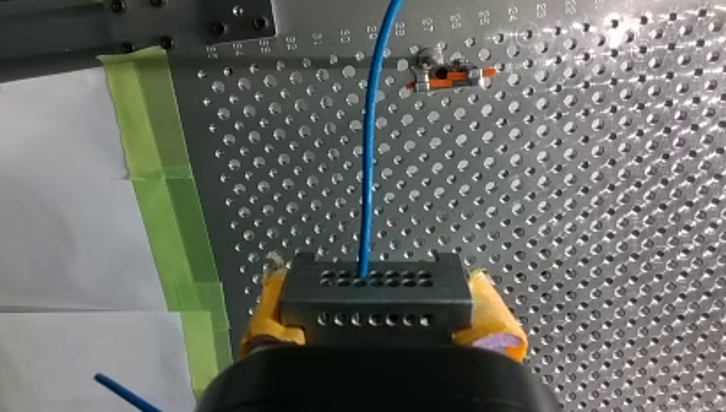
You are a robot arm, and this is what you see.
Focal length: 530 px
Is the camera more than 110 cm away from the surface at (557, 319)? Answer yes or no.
No.
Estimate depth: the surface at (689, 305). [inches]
Around 17.4 in.
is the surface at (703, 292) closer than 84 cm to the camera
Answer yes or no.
Yes.
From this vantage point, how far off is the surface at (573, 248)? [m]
0.434 m from the camera.
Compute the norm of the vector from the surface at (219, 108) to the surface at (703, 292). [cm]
The distance is about 41.8 cm.
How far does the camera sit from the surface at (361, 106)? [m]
It's 0.406 m away.
